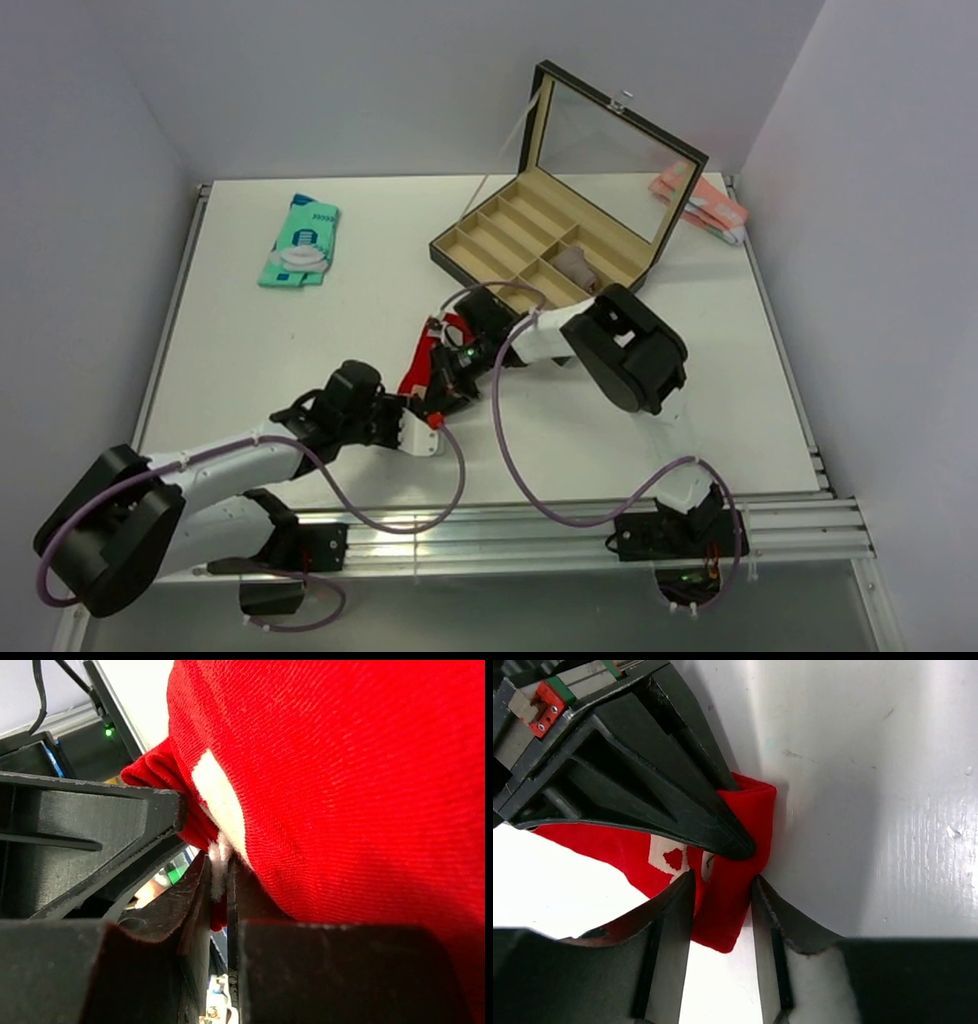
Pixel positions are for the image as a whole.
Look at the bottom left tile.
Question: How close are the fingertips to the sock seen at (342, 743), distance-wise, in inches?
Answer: about 3.7 in

